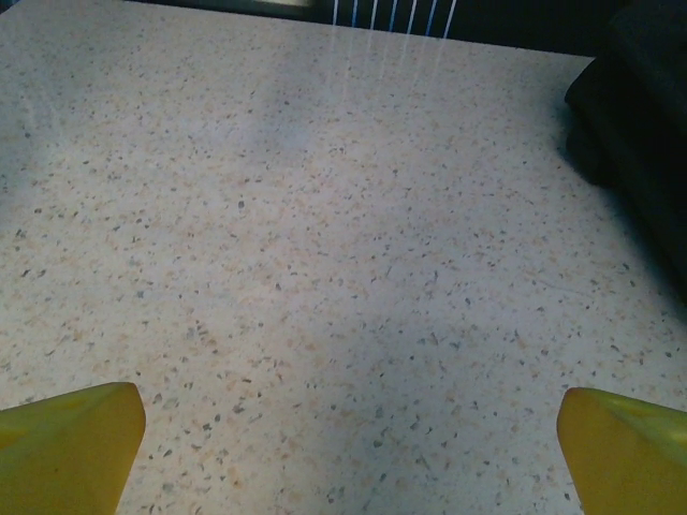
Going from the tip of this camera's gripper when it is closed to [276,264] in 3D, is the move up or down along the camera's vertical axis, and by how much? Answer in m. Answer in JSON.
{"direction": "up", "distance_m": 0.031}

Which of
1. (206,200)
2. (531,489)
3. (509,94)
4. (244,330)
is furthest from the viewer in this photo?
(509,94)

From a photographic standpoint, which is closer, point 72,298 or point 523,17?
point 72,298

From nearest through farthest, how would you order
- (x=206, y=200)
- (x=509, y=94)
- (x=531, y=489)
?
(x=531, y=489) < (x=206, y=200) < (x=509, y=94)

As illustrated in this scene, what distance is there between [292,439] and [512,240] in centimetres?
15.5

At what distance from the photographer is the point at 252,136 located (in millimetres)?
263

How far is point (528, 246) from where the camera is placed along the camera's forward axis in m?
0.227

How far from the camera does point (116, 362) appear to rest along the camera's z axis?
0.162 meters

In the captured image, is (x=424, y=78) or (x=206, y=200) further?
(x=424, y=78)

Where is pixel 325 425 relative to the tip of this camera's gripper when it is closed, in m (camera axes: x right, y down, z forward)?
(-0.008, 0.029, 0.063)

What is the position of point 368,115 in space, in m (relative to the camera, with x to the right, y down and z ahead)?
(0.018, -0.100, 0.293)

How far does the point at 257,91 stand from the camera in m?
0.298

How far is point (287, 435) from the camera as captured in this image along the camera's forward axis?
0.152 meters

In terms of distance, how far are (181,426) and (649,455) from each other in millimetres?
140

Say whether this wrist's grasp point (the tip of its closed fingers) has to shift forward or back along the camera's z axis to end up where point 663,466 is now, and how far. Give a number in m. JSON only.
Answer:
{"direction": "back", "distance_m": 0.029}

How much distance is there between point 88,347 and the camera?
0.165m

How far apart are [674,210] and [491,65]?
21.5cm

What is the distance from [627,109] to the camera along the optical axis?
247 mm

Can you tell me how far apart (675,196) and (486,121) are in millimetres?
132

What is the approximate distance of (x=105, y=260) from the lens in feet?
0.631

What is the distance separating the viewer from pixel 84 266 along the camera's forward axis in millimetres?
189

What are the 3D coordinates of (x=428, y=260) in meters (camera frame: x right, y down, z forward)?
(0.043, 0.002, 0.213)

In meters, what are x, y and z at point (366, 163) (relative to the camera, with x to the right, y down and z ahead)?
(0.014, -0.058, 0.258)

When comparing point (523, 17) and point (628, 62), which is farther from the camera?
point (523, 17)

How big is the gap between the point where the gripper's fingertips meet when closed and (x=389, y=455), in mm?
71

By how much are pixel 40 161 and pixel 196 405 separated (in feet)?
0.570

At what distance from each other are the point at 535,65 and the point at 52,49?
0.397m
